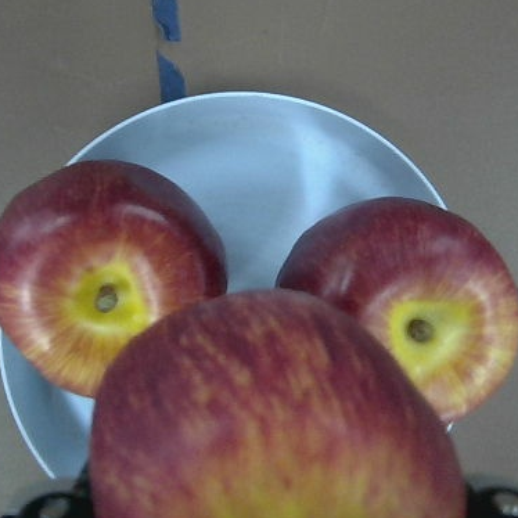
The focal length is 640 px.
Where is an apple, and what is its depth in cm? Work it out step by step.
Location: (100, 249)
Edges: (6, 333), (184, 192)
Size in pixels = sqrt((184 - 6)^2 + (333 - 192)^2) = 227 px
True size ≈ 7.0 cm
Depth = focal length * true size / size in pixels = 640 * 7.0 / 227 = 19.7 cm
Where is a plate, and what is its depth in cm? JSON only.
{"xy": [269, 162], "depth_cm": 25.7}
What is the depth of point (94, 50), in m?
0.26
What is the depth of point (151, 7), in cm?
25.7
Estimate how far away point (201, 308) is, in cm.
12.9
